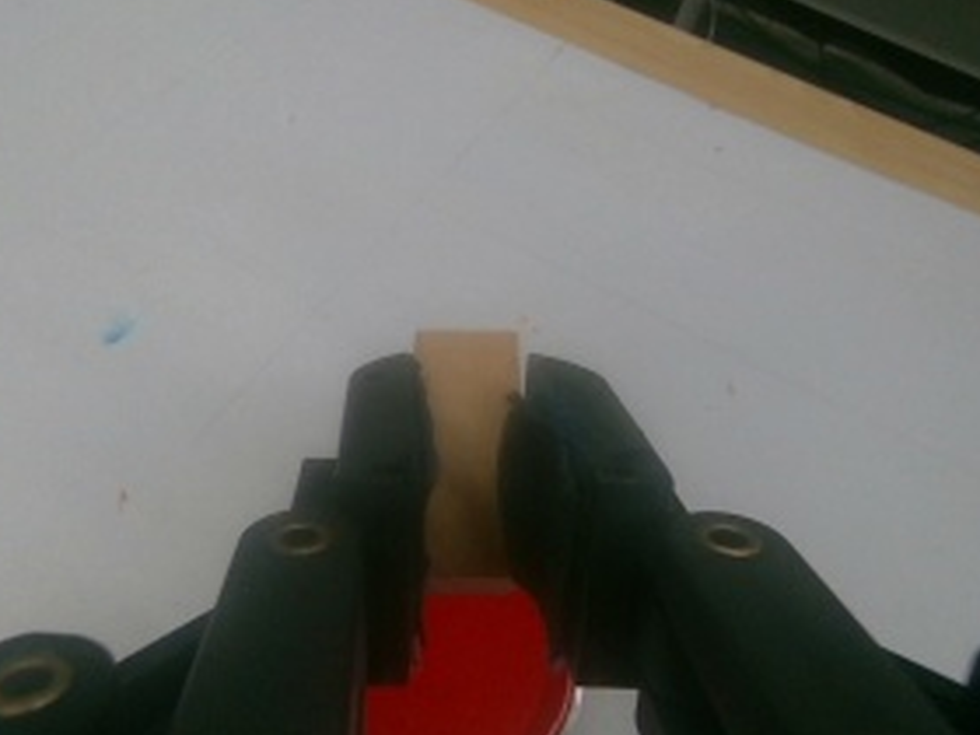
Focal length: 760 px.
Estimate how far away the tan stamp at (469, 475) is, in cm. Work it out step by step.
Actual size ~ 3.2 cm
Opposite edges: (469, 330), (469, 579)
Size in pixels = 579 - 330 = 249 px
Depth = focal length * actual size / size in pixels = 760 * 3.2 / 249 = 9.8 cm
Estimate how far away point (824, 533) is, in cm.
23.3
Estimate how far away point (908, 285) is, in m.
0.31
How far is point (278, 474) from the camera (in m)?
0.22
